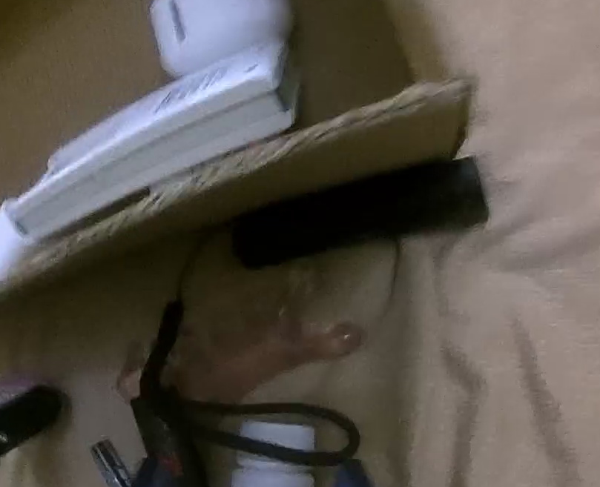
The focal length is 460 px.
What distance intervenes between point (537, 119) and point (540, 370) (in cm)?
8.0

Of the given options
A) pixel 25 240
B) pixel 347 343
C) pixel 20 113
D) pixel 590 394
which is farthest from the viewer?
pixel 20 113

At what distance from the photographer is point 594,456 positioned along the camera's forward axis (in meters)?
0.10

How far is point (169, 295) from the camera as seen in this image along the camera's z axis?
0.18 metres

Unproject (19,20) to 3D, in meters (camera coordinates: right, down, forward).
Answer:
(-0.155, -0.145, 0.211)

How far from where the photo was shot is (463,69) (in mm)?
148

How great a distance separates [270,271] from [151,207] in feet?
0.30

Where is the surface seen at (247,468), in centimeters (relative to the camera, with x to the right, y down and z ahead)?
(-1.6, 6.9, 12.9)

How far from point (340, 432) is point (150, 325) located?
89 mm

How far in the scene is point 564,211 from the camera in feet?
0.41

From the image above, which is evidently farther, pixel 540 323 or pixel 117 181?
pixel 117 181

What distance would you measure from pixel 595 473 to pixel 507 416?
35mm

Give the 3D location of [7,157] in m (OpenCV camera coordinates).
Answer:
(-0.161, -0.059, 0.219)

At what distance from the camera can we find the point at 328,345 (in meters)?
0.15

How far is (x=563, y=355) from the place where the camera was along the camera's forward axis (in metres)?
0.12

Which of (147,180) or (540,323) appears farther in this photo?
(147,180)

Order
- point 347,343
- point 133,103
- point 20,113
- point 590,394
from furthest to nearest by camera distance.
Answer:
1. point 20,113
2. point 133,103
3. point 347,343
4. point 590,394

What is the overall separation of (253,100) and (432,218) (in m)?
0.06

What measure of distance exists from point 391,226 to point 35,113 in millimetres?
192

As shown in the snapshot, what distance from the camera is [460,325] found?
0.428 feet

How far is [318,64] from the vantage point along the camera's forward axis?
0.534 ft

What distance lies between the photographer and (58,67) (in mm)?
204
